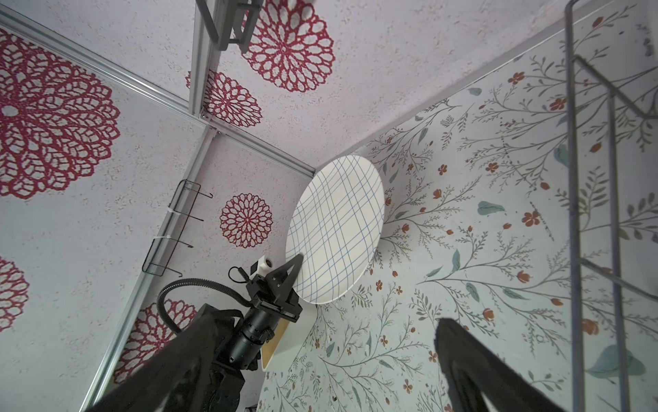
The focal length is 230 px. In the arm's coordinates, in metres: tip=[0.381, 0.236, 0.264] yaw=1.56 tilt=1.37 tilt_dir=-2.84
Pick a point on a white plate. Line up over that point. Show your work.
White plate: pixel (337, 222)
Going straight down, the gripper lands at: (572, 386)
Error right in the picture ≈ -0.154 m
Error up in the picture ≈ 0.205 m
Picture right, in the arm's axes = (cos(yaw), sin(yaw)) = (cos(1.56), sin(1.56)) = (0.011, 1.000)
Picture up, in the arm's axes = (-sin(yaw), cos(yaw)) = (-1.000, 0.011)
Move = error right * picture right + error up * picture up = -0.154 * (0.011, 1.000) + 0.205 * (-1.000, 0.011) = (-0.207, -0.152) m
Target = tip + move = (0.381, 0.236) + (-0.207, -0.152) = (0.174, 0.084) m
Distance to move = sqrt((-0.207)^2 + (-0.152)^2) = 0.257 m
Lined up before moving (within 0.02 m)? 0.257 >= 0.02, so no
